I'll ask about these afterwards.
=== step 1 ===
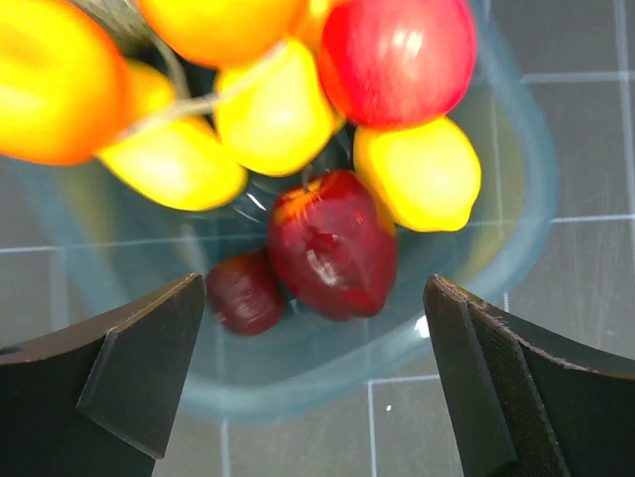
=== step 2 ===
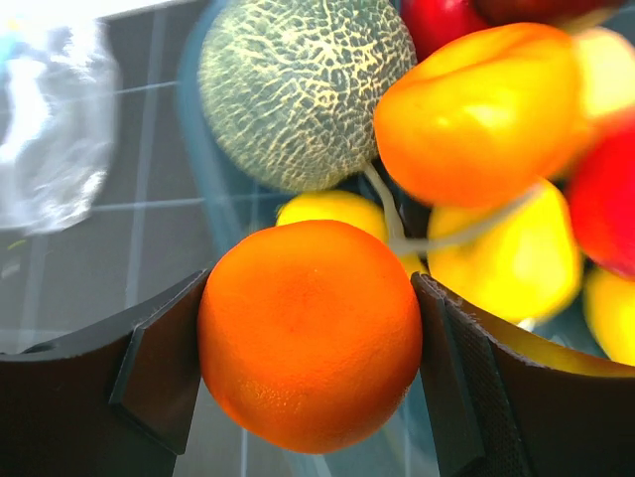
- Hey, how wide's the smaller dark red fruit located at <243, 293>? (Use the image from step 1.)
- 41 millimeters
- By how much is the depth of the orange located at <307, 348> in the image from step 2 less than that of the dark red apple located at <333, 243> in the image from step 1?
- 106 millimeters
